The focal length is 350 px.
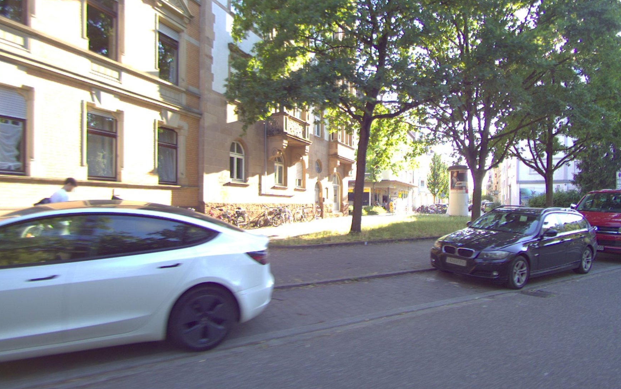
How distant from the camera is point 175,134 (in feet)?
44.6

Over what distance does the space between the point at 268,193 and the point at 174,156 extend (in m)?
6.26

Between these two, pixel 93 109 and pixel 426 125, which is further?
pixel 426 125

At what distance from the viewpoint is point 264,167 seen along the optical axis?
18.6 meters

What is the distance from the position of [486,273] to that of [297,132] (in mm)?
14908

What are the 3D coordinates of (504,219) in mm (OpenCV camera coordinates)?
(4788, 602, 8709)

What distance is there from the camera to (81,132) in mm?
10187

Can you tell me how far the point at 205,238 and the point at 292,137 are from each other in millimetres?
15913

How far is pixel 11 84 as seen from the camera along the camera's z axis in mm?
8792

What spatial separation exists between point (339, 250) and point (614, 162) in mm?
32690

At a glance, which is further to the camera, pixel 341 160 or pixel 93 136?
pixel 341 160

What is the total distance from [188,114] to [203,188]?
2.89 metres

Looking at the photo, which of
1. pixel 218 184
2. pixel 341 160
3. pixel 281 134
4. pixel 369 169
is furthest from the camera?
pixel 369 169

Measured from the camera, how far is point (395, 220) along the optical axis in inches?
746

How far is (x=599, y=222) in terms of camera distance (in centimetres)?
951

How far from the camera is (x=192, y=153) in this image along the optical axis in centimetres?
1422

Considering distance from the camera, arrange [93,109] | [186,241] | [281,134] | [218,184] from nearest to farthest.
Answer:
[186,241] < [93,109] < [218,184] < [281,134]

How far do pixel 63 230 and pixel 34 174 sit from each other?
7.71 m

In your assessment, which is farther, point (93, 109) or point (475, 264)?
point (93, 109)

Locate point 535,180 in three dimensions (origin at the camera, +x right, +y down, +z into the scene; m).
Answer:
(29.56, -1.70, 46.52)

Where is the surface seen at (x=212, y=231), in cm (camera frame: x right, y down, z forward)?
(-107, 38, 385)

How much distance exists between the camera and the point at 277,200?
19.6 meters

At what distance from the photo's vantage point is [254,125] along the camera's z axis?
17762mm
